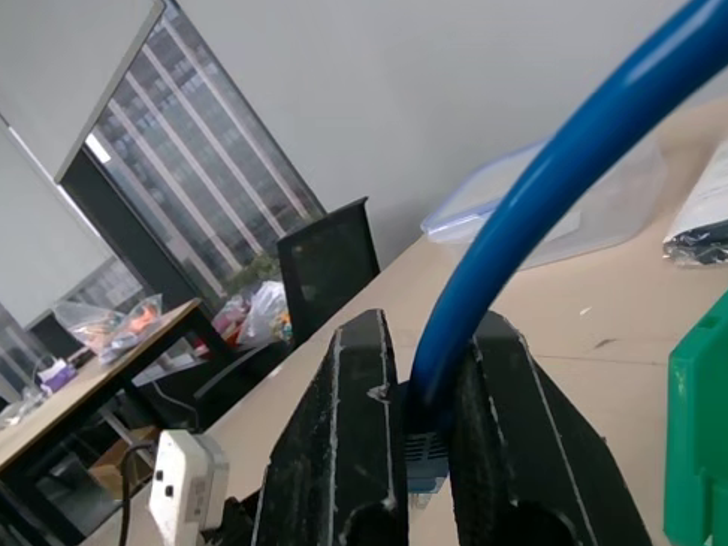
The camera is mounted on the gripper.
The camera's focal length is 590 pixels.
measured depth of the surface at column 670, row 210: 46.7 centimetres
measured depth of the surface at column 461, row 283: 6.7 centimetres
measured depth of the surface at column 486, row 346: 7.7 centimetres
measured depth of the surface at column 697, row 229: 38.3 centimetres
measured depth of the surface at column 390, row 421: 6.6 centimetres
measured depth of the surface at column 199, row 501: 26.4 centimetres
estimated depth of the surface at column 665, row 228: 44.5 centimetres
